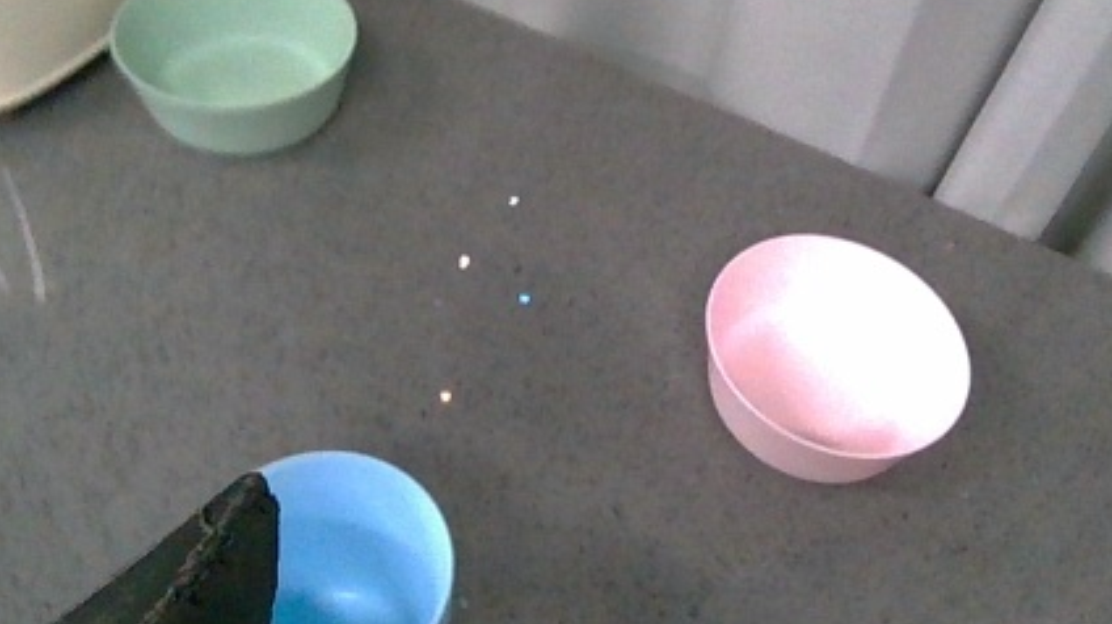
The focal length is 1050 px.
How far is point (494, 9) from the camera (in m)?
0.65
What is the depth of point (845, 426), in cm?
47.5
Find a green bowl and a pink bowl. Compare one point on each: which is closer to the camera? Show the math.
Green bowl: pixel (232, 48), depth ≈ 57.0 cm
Pink bowl: pixel (837, 357), depth ≈ 50.0 cm
Compare the depths: 50.0 < 57.0
Closer to the camera: pink bowl
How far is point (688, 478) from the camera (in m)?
0.45
